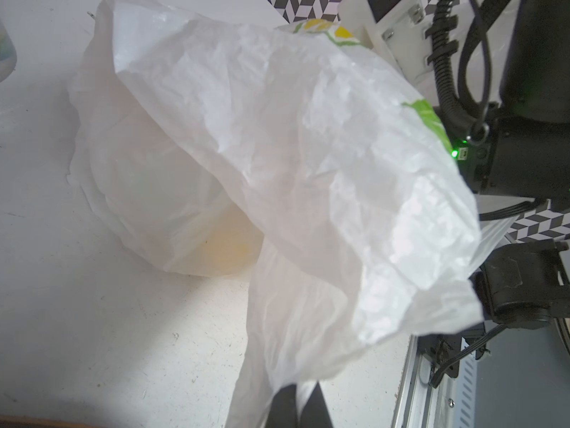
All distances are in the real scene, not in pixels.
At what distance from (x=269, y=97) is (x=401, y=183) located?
0.147ft

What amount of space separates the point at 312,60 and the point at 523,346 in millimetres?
610

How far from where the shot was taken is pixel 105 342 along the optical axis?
181 mm

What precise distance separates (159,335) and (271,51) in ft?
0.698

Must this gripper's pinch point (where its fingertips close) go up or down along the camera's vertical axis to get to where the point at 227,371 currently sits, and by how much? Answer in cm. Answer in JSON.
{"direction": "down", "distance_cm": 7.6}

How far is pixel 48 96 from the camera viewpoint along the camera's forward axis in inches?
9.47

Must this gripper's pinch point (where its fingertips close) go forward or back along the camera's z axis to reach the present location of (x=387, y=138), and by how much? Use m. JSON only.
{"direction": "back", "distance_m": 0.031}

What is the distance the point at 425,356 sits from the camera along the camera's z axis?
0.305 m

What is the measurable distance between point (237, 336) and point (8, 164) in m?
0.235

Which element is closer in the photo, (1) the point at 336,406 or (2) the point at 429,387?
(1) the point at 336,406

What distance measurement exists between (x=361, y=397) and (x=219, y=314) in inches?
7.09

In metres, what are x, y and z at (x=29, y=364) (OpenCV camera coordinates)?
(-0.175, 0.096, 0.160)

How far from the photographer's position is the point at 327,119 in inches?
2.48

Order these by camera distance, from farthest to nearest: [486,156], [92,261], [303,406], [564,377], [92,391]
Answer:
[564,377], [92,261], [92,391], [486,156], [303,406]

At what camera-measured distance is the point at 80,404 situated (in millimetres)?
161

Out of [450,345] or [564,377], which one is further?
[564,377]

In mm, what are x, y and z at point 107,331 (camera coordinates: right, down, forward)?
(-140, 87, 184)

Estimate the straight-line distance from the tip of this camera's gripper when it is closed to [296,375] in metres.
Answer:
0.021

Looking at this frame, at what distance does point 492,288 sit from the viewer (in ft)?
0.953

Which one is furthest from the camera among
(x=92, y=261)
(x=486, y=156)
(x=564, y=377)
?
(x=564, y=377)

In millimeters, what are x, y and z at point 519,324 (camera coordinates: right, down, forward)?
(288, 125, 276)

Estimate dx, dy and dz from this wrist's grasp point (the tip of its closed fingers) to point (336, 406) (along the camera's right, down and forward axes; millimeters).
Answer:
(52, 131, 145)

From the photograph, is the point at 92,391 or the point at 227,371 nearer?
the point at 92,391

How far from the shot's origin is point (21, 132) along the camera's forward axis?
0.717ft

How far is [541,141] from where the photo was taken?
0.127 metres

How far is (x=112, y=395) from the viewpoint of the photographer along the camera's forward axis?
0.169m

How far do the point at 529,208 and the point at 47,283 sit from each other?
348 mm
